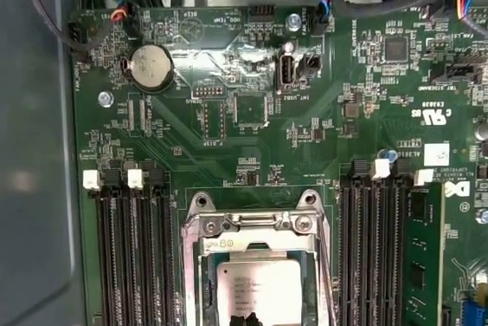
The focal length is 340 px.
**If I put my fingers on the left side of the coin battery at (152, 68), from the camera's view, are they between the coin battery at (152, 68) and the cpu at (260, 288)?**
no

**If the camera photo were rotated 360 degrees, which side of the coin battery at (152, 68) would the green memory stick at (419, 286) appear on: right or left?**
right

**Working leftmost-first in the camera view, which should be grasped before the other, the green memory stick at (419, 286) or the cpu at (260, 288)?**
the cpu

